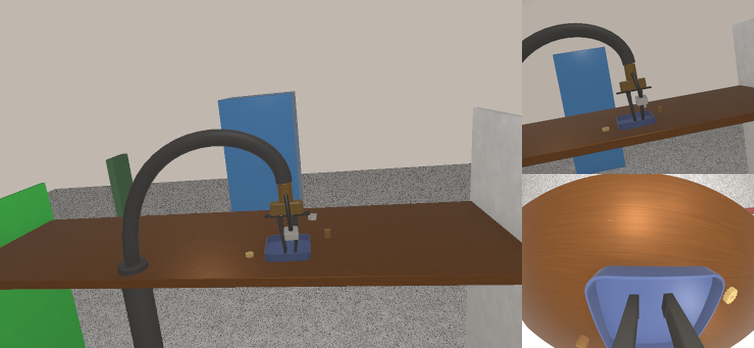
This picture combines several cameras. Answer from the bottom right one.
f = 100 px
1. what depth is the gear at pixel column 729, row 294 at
9.5 cm or so.
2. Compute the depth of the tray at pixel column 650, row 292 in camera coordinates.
It's roughly 9.9 cm from the lens.
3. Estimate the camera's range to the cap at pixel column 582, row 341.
It's about 12.2 cm away.
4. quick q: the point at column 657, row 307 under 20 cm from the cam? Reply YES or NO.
YES
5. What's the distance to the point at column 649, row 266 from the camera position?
Its depth is about 9.3 cm.
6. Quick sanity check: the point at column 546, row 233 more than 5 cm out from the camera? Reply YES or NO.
YES
